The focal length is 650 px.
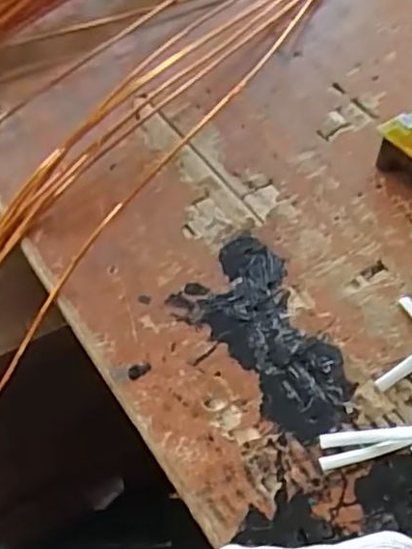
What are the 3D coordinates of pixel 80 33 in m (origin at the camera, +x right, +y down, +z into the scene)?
(-0.118, -0.221, 0.661)

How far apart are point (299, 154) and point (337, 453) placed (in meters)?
0.285

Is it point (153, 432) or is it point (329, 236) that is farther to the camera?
point (329, 236)

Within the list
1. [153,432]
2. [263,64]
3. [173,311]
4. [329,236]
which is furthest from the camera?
[263,64]

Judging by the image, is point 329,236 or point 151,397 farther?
point 329,236

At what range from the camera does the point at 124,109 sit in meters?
0.586

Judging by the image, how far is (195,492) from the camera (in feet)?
1.288

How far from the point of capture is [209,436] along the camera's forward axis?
41.4cm

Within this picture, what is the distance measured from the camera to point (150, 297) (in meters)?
0.487

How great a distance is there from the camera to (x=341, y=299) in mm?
485

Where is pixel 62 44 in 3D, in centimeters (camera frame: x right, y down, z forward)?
(-13.6, -21.3, 66.7)

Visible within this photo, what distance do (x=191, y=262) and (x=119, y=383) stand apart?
0.115m

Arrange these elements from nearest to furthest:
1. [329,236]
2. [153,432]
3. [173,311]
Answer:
1. [153,432]
2. [173,311]
3. [329,236]

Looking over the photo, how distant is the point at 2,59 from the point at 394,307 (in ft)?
1.452

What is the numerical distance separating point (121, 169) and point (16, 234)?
107mm

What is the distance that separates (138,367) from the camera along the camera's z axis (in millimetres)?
449

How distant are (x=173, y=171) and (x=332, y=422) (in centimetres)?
26.2

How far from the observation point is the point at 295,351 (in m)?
0.453

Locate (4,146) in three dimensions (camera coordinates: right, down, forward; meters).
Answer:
(-0.176, -0.107, 0.598)

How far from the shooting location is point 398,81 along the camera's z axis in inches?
25.90

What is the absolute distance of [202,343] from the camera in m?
0.461

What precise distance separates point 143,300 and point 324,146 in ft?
0.746

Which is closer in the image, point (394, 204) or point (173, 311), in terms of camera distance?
point (173, 311)
